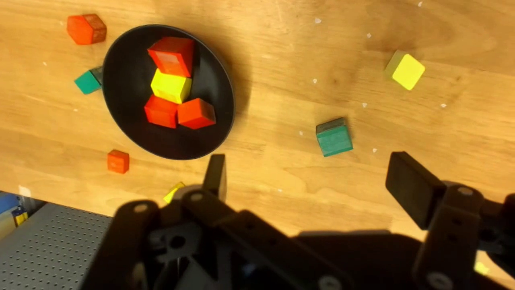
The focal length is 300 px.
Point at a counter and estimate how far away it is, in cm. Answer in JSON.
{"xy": [273, 172], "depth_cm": 46.0}
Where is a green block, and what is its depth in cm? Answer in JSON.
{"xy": [87, 81], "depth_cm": 41.4}
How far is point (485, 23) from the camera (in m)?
0.320
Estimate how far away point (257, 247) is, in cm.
8.0
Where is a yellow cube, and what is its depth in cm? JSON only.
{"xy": [407, 71], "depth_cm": 32.6}
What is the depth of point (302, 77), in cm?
38.6
